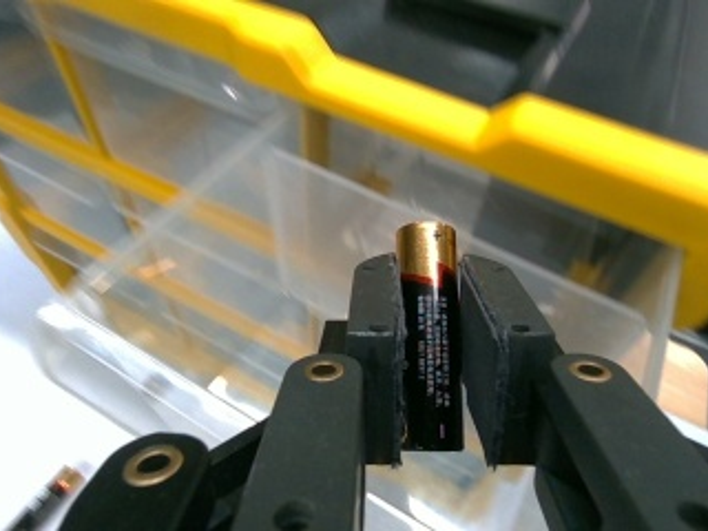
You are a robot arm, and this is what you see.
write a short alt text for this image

a gripper holds a battery over a clear plastic drawer.

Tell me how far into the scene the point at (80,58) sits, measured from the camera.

Maybe 20.4 centimetres.

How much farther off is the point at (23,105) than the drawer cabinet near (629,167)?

The point at (23,105) is farther by 15.0 centimetres.

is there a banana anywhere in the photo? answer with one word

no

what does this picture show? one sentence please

a black gripper is holding a black and gold battery upright above an open clear plastic drawer with a yellow frame behind it.

